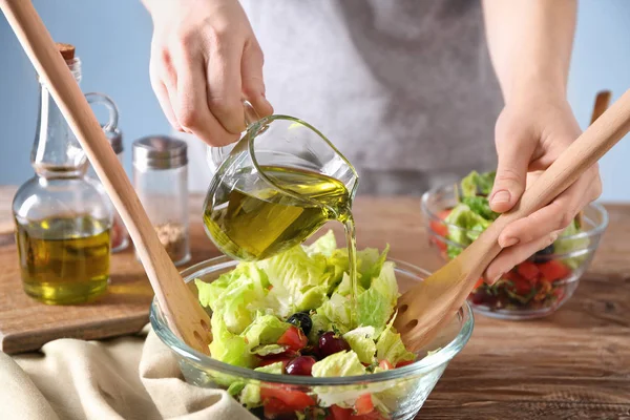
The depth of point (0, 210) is 1126 mm.
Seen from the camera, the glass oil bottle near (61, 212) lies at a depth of 973 mm.
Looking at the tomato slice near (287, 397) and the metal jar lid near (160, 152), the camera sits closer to the tomato slice.
